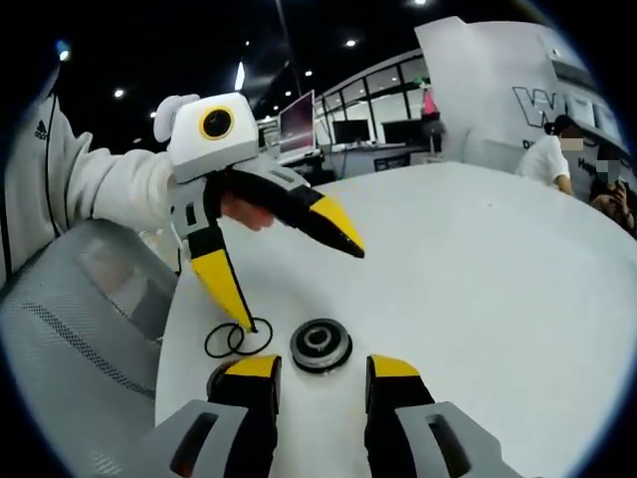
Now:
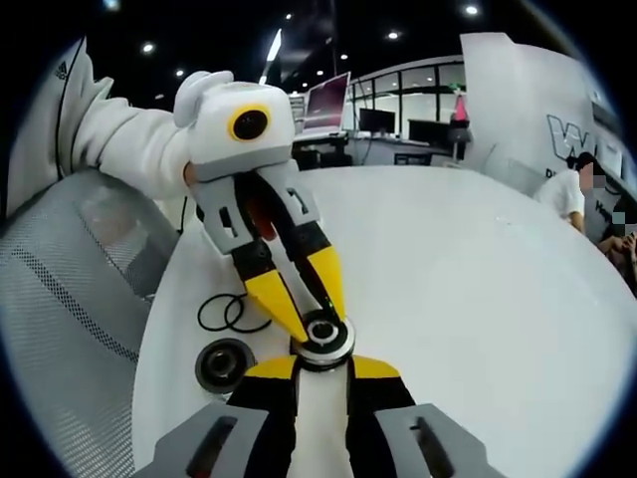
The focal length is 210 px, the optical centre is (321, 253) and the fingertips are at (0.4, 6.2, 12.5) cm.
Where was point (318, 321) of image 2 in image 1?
[314, 328]
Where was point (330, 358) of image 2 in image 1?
[328, 360]
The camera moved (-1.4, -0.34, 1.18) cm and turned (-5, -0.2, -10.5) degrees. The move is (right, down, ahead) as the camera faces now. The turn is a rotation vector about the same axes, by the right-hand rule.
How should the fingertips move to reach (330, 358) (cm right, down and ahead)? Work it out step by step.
Same point in image 1: (328, 360)
Lens distortion: too large to triangulate
Depth by eye ≈ 11.2 cm
Right of the camera ≈ 0.6 cm
Down from the camera ≈ 6.2 cm
From the fingertips = (right, down, depth) - fingertips = (0.6, 6.2, 11.2) - (0.4, 6.2, 12.5) = (0.2, 0.0, -1.3) cm
Between the fingers? yes
